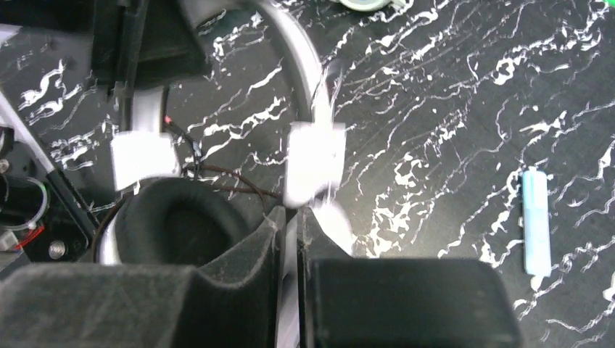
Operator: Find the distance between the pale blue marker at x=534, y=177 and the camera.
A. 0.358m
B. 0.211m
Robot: A.
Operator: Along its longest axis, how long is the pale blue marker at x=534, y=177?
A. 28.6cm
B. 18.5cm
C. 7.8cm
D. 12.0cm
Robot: D.
